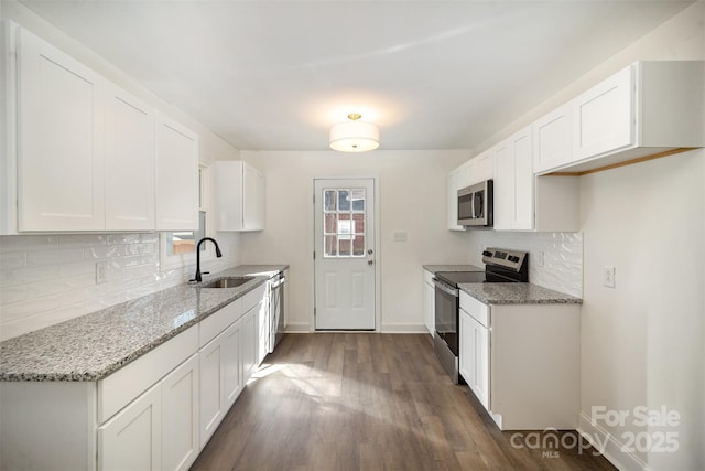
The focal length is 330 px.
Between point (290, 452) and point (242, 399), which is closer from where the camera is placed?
point (290, 452)

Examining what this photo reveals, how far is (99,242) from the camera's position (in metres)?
1.96

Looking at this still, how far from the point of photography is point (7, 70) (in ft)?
3.78

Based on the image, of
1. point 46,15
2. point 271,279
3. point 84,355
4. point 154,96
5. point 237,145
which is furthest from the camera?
point 237,145

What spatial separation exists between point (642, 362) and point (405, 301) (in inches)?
108

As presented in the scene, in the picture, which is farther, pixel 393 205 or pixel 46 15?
pixel 393 205

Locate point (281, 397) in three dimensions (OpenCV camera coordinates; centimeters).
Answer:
(-58, 132, 269)

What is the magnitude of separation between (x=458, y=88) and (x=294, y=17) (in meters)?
1.34

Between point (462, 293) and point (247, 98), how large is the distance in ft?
7.74

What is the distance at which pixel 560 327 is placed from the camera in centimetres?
223

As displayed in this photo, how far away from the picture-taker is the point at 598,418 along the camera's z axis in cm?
207

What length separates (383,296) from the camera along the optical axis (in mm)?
4383

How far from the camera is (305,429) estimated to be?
7.43ft

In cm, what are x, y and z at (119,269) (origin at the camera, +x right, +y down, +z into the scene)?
(-149, 22, 212)

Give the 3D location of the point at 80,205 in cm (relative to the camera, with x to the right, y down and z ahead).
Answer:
(-118, -13, 144)

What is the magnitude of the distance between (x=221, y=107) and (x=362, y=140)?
1.22m

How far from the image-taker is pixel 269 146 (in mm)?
4125

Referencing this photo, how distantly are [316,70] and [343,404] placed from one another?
7.95ft

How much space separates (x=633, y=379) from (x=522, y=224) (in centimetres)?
112

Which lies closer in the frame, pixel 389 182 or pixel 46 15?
pixel 46 15

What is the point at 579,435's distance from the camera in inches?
85.7

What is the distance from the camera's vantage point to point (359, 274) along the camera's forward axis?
4.40m

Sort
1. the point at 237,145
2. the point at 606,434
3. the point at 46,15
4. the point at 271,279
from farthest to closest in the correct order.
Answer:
1. the point at 237,145
2. the point at 271,279
3. the point at 606,434
4. the point at 46,15
